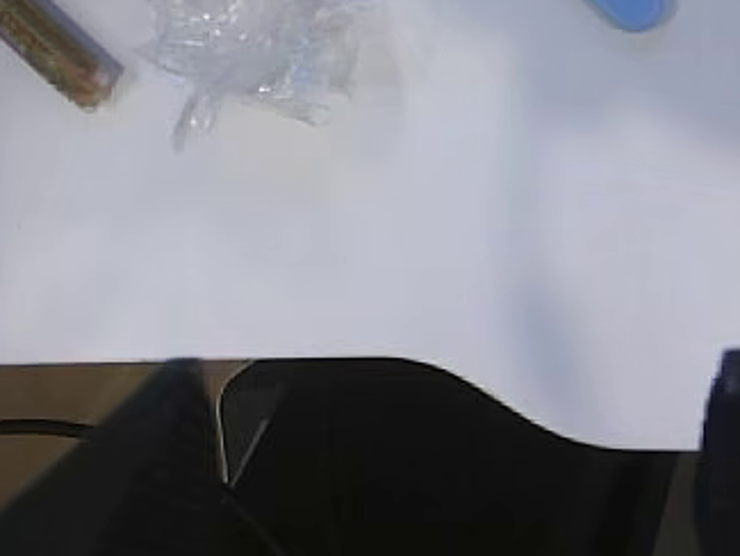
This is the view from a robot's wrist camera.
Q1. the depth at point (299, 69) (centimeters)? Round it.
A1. 30 cm

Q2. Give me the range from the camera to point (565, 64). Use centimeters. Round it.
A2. 28 cm

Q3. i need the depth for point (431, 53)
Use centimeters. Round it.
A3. 29 cm

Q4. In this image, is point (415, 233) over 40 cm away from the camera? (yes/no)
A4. no

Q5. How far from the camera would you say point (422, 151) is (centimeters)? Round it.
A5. 30 cm

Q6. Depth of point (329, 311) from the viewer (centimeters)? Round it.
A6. 32 cm

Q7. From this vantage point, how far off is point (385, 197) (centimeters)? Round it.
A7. 30 cm

